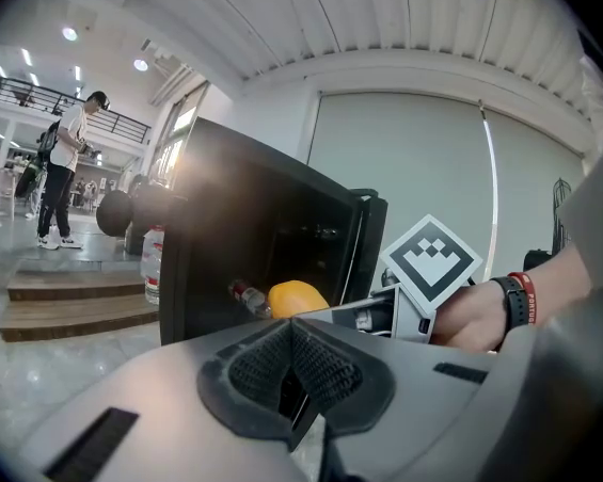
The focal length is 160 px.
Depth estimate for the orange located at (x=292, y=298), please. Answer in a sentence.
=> I'd say 0.19 meters.
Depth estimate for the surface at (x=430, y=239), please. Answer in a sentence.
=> I'd say 0.11 meters.
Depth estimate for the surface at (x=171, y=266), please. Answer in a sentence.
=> I'd say 0.17 meters.
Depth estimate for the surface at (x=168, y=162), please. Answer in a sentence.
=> I'd say 3.32 meters.
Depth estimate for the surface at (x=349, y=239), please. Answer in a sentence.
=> I'd say 0.39 meters.
